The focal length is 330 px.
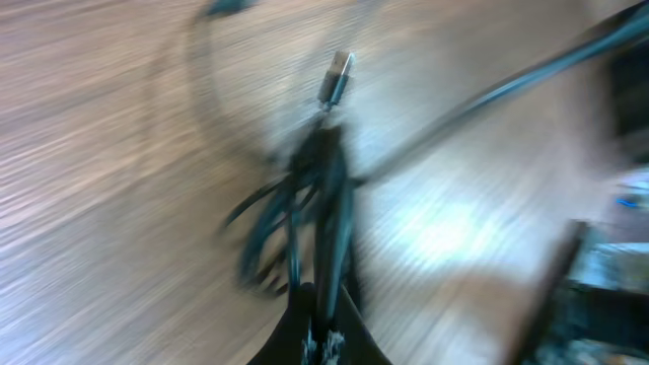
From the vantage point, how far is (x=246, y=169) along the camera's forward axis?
0.757ft

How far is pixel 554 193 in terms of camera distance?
454 millimetres

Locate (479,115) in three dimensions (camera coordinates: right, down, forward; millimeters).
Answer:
(181, -81, 385)

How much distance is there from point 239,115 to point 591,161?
583mm

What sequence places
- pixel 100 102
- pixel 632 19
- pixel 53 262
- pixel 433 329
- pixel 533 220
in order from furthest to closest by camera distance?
pixel 533 220, pixel 433 329, pixel 100 102, pixel 53 262, pixel 632 19

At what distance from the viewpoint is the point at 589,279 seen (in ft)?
1.351

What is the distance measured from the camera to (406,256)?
296 millimetres

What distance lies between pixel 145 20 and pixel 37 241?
145 millimetres

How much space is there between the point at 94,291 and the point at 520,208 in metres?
0.434

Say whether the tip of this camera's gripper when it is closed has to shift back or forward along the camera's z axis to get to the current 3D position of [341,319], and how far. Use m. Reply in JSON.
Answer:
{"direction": "back", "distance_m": 0.026}

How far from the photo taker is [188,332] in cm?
19.7

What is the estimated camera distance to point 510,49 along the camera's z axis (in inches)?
17.57

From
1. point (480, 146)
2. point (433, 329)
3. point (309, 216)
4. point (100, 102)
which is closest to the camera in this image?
point (100, 102)

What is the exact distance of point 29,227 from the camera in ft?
0.547

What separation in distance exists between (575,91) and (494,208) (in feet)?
1.080

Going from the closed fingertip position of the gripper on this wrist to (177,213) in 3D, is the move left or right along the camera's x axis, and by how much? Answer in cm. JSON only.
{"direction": "left", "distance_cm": 9.0}

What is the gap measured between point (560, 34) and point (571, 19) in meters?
0.070

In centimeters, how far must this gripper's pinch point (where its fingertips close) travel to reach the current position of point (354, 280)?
17.5

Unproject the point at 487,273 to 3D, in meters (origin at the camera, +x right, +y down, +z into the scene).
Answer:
(0.175, 0.097, 0.354)

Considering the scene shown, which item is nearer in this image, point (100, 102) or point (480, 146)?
point (100, 102)

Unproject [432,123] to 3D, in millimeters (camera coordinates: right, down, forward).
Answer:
(111, -62, 340)

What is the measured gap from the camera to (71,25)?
0.616ft

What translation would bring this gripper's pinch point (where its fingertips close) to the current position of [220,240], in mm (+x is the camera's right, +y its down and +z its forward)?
(-67, 4, 119)

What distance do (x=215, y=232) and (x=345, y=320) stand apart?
0.536 ft

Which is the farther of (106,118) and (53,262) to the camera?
(106,118)

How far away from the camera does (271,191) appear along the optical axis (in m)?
0.238

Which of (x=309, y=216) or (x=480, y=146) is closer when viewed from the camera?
(x=309, y=216)
